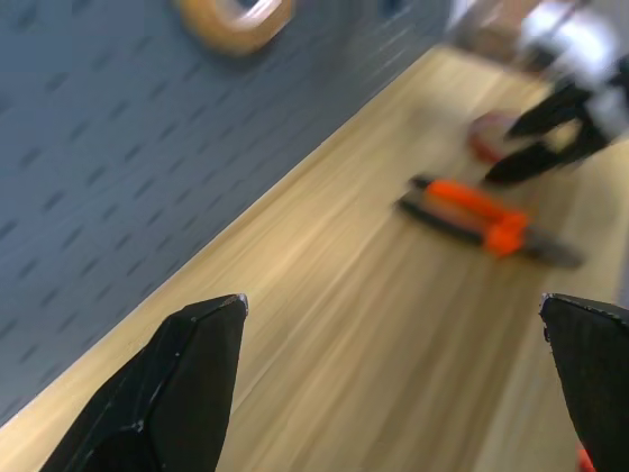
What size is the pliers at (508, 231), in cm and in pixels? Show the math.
Physical size ≈ 15.6 cm
Endpoints: (413, 188), (579, 264)
Apparent size = sqrt((579 - 413)^2 + (264 - 188)^2) = 183 px
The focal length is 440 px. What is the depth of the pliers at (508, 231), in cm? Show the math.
Depth = focal length * physical size / apparent size = 440 * 15.6 / 183 = 37.5 cm
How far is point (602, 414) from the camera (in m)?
0.081
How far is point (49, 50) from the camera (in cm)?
17.2
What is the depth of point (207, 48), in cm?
24.1
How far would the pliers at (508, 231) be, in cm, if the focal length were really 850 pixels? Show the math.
Depth = focal length * physical size / apparent size = 850 * 15.6 / 183 = 72.5 cm
